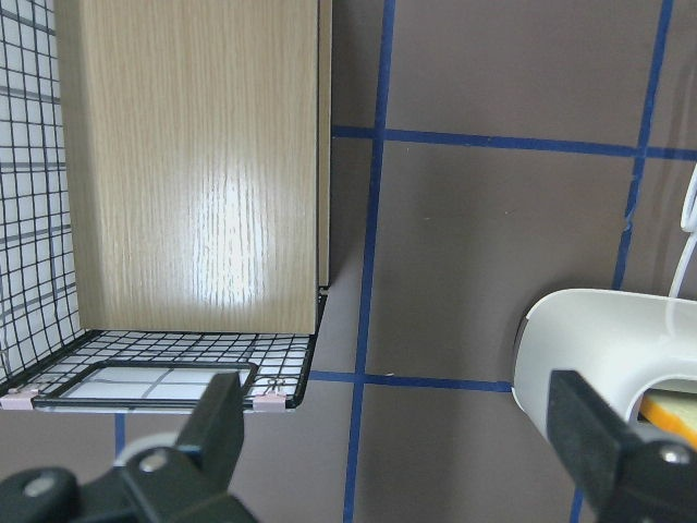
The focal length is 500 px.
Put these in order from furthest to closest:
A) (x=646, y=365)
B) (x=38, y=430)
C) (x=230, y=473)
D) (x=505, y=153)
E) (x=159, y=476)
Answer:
(x=38, y=430), (x=505, y=153), (x=646, y=365), (x=230, y=473), (x=159, y=476)

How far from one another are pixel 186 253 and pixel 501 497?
1.288ft

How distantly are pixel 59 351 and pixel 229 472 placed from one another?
337 mm

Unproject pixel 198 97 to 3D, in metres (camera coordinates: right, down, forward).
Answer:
(-0.117, -0.124, 0.383)

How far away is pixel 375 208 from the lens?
47.4 cm

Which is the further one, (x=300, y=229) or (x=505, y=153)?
(x=505, y=153)

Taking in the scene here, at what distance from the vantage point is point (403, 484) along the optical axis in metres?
0.511

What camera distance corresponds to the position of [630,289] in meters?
0.483

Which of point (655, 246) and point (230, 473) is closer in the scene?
point (230, 473)

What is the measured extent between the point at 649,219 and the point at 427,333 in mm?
236

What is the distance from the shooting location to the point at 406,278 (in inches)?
19.04

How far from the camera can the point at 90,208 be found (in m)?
0.395

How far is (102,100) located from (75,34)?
5.2cm

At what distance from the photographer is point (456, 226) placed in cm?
47.8

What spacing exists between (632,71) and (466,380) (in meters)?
0.328

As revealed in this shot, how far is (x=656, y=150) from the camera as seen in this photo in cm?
46.9

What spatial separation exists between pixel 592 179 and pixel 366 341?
10.37 inches

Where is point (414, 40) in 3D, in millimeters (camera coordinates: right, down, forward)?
(55, -199, 456)

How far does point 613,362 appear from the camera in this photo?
35.8 centimetres

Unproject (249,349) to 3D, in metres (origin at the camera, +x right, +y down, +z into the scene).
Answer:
(-0.080, 0.068, 0.389)

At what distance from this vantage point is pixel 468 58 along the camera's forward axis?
459 millimetres

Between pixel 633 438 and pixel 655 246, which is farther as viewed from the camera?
pixel 655 246

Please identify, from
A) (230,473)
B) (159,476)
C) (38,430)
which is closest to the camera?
(159,476)
